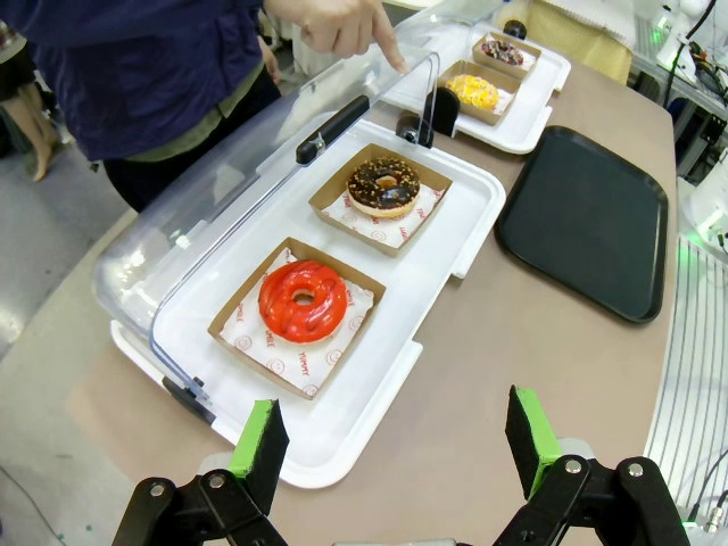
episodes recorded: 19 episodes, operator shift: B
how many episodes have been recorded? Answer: 19 episodes have been recorded.
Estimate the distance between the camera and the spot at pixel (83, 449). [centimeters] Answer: 107.3 cm.
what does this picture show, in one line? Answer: A gripper's view of a table with boxed donuts on white trays under clear covers, with a person standing alongside.
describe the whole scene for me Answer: Two white trays with clear covers sit on a tan table, holding donuts in small cardboard boxes, with an empty dark tray beside them. A person in a dark blue top stands at the left with a hand near one of the covers. Two black gripper fingers with green edges show at the bottom of the view.
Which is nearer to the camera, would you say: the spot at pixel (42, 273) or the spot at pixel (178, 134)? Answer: The spot at pixel (178, 134).
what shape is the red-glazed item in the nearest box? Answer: It's a round ring with a hole in the middle.
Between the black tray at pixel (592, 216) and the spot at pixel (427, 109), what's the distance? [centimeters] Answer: 29.7 cm.
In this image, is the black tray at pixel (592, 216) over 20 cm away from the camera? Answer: Yes.
